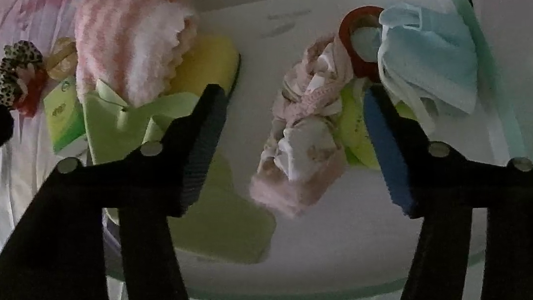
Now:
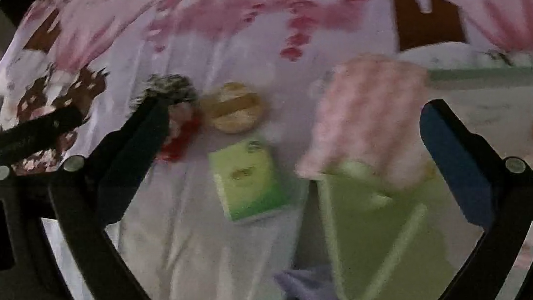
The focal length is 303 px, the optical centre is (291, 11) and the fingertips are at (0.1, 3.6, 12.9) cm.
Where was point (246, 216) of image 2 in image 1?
[61, 147]
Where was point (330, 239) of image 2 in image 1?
[94, 156]
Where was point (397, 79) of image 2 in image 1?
out of view
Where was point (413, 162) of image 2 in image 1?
[139, 75]
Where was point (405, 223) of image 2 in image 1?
[144, 136]
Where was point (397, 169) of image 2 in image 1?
[129, 84]
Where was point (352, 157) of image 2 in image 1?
[95, 75]
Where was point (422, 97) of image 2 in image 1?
[139, 10]
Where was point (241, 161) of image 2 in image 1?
[58, 100]
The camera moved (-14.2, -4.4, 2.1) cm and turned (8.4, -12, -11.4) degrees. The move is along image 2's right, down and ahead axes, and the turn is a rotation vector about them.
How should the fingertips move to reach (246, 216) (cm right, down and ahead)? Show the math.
In image 1: (61, 147)
Lens distortion: too large to triangulate
Estimated depth ≈ 18.4 cm
Right of the camera ≈ -3.3 cm
Down from the camera ≈ 15.1 cm
Offset = (right, down, depth) - fingertips = (-3.3, 15.1, 18.4) - (0.1, 3.6, 12.9) = (-3.4, 11.5, 5.5) cm
Between the fingers? no
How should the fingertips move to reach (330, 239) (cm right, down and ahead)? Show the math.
In image 1: (94, 156)
Lens distortion: too large to triangulate
Estimated depth ≈ 14.7 cm
Right of the camera ≈ 2.4 cm
Down from the camera ≈ 14.1 cm
Offset = (right, down, depth) - fingertips = (2.4, 14.1, 14.7) - (0.1, 3.6, 12.9) = (2.3, 10.5, 1.8) cm
Between the fingers? no
